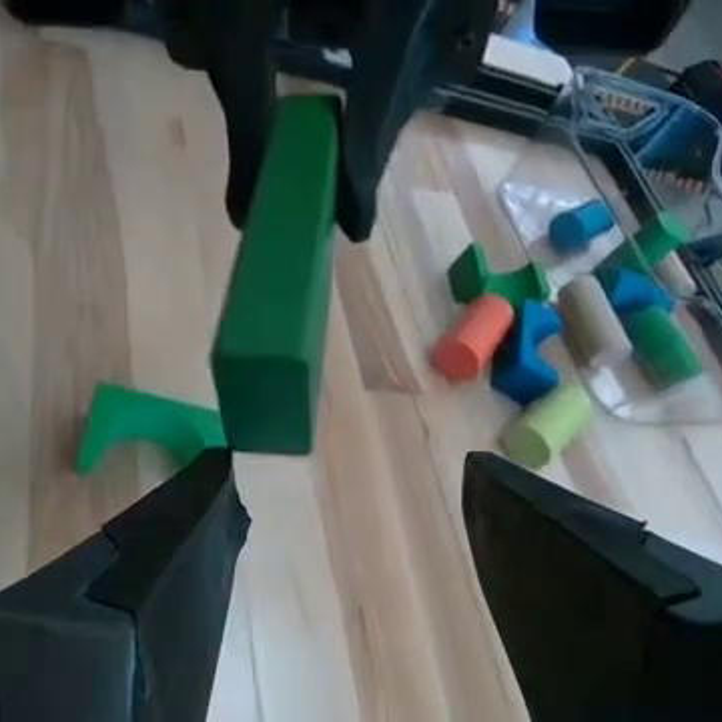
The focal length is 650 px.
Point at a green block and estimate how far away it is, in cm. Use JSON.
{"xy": [269, 341], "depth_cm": 8.8}
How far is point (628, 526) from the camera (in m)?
0.076
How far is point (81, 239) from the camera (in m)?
0.347
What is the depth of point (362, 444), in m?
0.350
